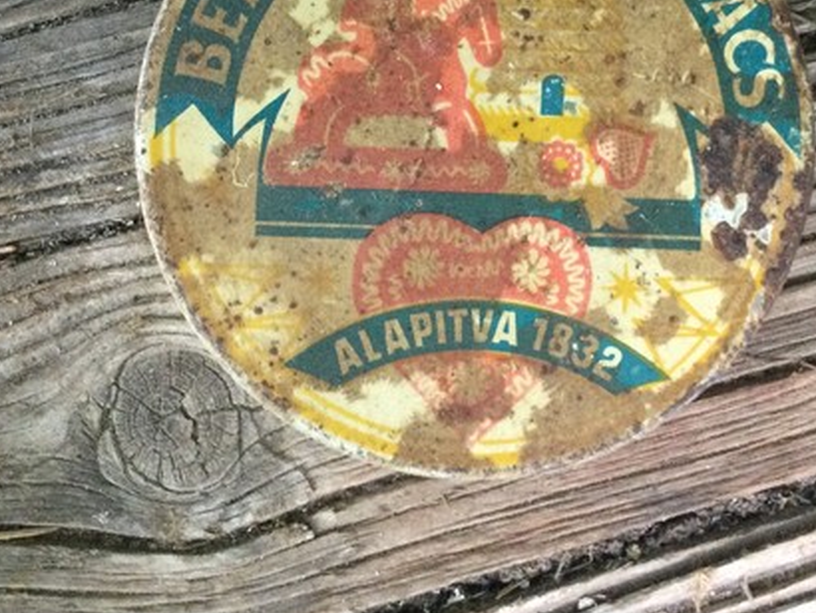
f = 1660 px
[request] Guess how far the round tin lid seen at 472,138 is from the lens.
A. 13.3 in
B. 9.4 in
[reply] A
